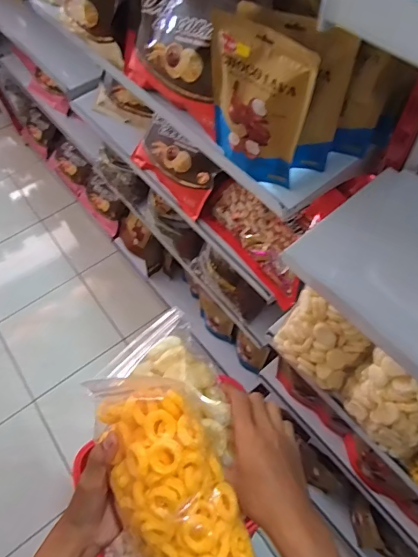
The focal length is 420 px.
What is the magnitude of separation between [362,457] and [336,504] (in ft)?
1.998

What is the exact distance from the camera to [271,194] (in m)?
0.669

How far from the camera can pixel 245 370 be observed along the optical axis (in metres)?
1.610

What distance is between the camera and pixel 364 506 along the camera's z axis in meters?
1.224

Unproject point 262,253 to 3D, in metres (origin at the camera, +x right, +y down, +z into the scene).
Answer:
(0.119, -0.058, 0.933)

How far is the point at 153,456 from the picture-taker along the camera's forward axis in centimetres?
42.9

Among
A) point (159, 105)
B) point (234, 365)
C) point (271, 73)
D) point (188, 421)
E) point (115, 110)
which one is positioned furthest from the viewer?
point (234, 365)

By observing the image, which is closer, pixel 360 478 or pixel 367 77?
pixel 367 77

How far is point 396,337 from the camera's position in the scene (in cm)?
107.3

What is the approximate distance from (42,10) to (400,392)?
121.8 cm

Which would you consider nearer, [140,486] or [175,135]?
[140,486]

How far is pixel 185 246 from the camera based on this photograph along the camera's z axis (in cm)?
130.6

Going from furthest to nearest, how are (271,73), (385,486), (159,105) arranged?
(385,486) > (159,105) > (271,73)

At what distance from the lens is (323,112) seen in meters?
0.586

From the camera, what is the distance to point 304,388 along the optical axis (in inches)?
40.43

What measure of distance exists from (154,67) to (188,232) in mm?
600

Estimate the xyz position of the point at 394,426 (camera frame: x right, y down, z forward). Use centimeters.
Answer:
(29.0, 22.9, 66.7)

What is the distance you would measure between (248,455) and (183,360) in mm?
147

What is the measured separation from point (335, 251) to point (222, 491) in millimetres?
667

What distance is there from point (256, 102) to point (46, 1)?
0.810 meters

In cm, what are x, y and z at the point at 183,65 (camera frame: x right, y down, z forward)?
(-4.1, -35.0, 67.1)

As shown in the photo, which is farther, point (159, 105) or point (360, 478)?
point (360, 478)

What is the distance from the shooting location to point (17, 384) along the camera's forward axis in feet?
5.776
